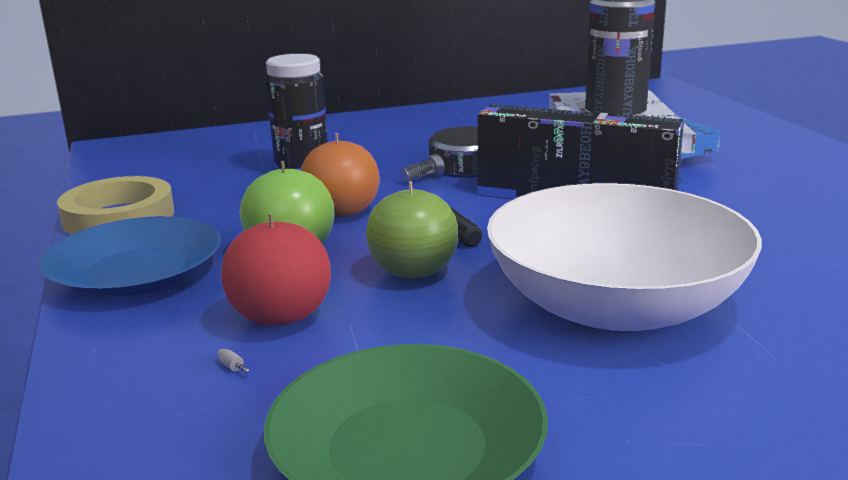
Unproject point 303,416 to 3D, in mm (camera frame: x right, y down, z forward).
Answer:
(-72, 105, 517)

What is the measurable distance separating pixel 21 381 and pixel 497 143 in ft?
6.236

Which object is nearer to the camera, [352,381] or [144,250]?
[352,381]

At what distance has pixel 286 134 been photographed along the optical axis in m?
0.925

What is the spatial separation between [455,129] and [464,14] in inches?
13.04

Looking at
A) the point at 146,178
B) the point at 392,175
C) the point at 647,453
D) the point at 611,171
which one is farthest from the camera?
the point at 392,175

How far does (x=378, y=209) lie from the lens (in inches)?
27.39

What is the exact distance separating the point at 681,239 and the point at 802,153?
367mm

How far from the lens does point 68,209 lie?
81.6 cm

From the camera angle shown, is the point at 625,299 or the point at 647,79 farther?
the point at 647,79

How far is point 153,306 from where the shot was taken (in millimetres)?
683

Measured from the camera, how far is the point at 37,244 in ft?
10.329

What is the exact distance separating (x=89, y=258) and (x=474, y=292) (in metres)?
0.337

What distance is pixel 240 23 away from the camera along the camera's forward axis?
1.159 metres

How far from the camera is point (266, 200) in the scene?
0.718 metres

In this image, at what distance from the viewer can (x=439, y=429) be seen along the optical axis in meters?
0.518

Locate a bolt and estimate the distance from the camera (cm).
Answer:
[424, 169], 92.3 cm

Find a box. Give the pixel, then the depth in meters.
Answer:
(573, 150), 0.830 meters

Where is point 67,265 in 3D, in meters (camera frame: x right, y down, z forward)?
(-0.300, 0.021, 0.731)
